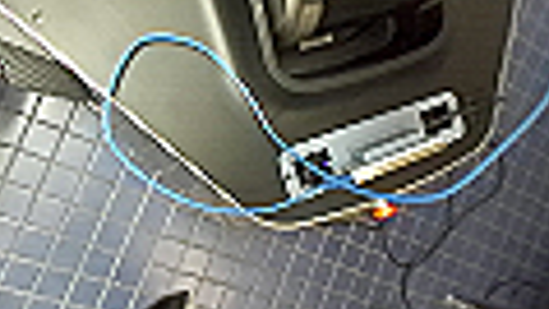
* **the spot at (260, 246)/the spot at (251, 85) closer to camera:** the spot at (251, 85)
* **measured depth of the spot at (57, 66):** 14 inches
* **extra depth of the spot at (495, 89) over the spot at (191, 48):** 5 inches
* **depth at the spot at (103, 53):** 13 inches
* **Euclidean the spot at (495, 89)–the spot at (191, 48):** 14 inches
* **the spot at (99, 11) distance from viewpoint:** 13 inches
